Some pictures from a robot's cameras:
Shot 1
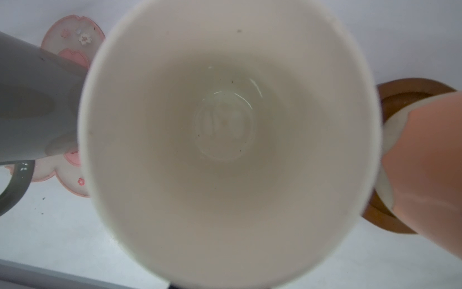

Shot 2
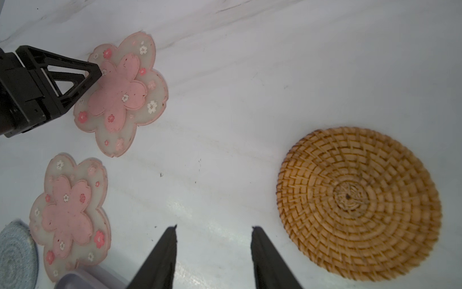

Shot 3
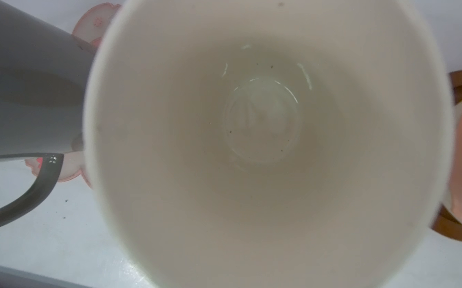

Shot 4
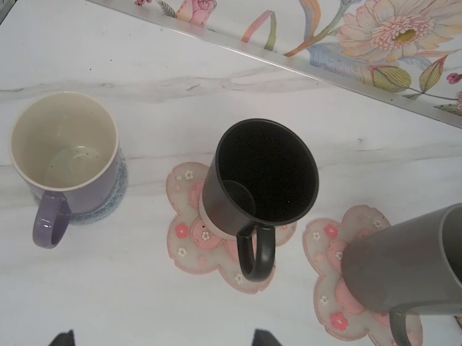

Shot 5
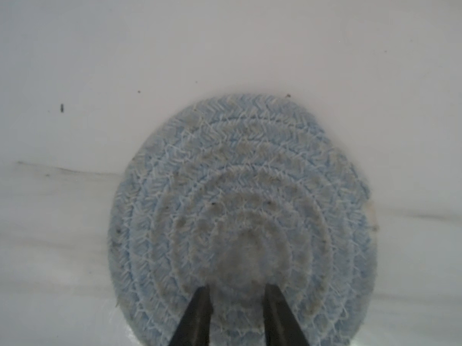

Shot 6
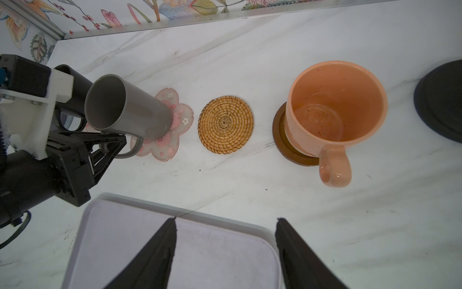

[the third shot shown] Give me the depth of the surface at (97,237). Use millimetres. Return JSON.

{"value_mm": 211}

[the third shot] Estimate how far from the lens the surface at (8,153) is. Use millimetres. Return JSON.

{"value_mm": 126}

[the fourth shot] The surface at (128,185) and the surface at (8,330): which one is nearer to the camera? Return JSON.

{"value": "surface at (8,330)"}

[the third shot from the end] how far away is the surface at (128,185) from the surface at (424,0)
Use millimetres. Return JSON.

{"value_mm": 406}

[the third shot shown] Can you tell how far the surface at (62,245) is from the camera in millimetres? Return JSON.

{"value_mm": 217}

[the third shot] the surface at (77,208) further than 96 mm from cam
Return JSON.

{"value": true}

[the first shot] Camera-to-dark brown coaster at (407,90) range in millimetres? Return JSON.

{"value_mm": 147}

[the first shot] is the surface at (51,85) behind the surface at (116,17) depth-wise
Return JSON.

{"value": false}

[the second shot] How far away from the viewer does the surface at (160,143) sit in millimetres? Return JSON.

{"value_mm": 212}

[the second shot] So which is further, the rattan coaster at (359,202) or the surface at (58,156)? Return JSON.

{"value": "surface at (58,156)"}

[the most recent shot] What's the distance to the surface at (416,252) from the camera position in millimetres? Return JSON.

{"value_mm": 195}

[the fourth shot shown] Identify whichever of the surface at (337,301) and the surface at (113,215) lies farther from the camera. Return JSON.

{"value": "surface at (337,301)"}

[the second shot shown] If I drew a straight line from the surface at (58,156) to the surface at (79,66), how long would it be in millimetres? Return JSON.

{"value_mm": 138}

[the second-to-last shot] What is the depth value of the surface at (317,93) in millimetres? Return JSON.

{"value_mm": 97}

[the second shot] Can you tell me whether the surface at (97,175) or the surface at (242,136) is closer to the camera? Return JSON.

{"value": "surface at (242,136)"}

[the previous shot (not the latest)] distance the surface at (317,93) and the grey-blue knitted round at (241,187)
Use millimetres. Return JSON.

{"value_mm": 45}

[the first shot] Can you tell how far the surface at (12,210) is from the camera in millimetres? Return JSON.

{"value_mm": 168}

